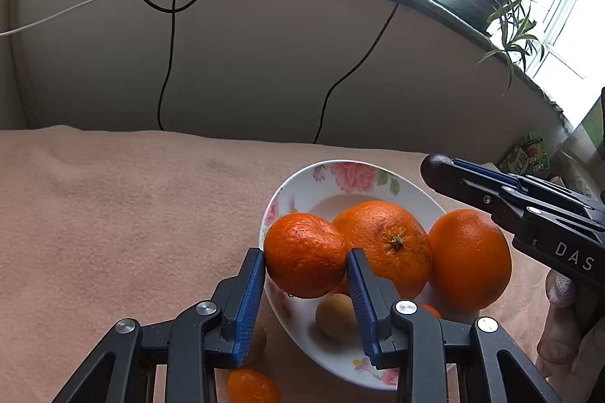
Viewed upside down, would the kumquat look higher in the photo than the small tan fruit at (x=334, y=315)?
yes

Would the horizontal pixel coordinate of the centre be larger than that of the peach cloth at (x=87, y=223)?
yes

